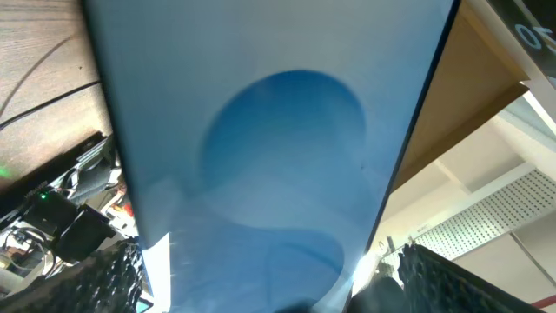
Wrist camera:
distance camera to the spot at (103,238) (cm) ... 48
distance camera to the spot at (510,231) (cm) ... 255
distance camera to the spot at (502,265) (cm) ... 246
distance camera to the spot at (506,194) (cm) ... 272
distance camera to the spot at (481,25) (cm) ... 76
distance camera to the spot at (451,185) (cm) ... 303
